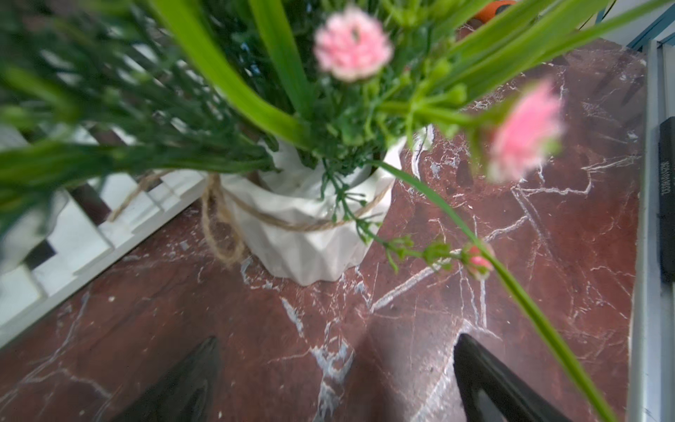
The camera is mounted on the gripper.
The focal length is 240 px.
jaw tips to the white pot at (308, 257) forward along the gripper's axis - 2.7 centimeters
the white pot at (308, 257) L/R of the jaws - Left
